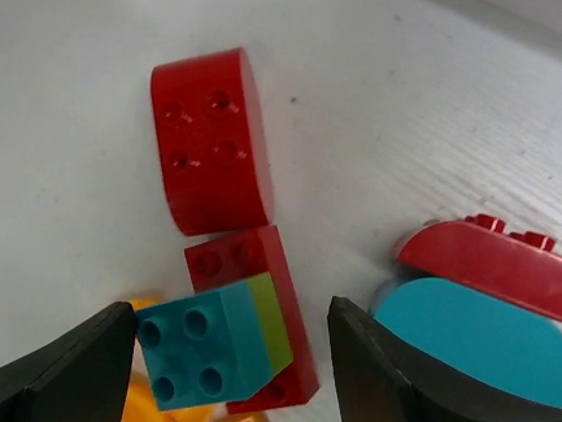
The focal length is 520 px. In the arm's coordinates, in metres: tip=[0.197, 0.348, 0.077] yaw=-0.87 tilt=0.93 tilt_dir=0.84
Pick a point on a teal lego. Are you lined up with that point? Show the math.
Teal lego: pixel (204, 348)
Going straight down, the gripper lands at: (231, 311)
Gap right in the picture ≈ -0.005 m
Gap up in the picture ≈ -0.009 m
Picture right, in the arm's axes = (cos(yaw), sin(yaw)) = (cos(-0.87), sin(-0.87)) = (0.645, -0.764)
Picture up, in the arm's axes = (-sin(yaw), cos(yaw)) = (0.764, 0.645)
Move = gap right × picture right + gap up × picture up = -0.005 × (0.645, -0.764) + (-0.009) × (0.764, 0.645) = (-0.010, -0.002) m
Goal = tip + move = (0.197, 0.348) + (-0.010, -0.002) = (0.187, 0.346) m
Distance to move = √((-0.010)² + (-0.002)²) = 0.010 m
Lined up (within 0.02 m)? 0.010 < 0.02, so yes
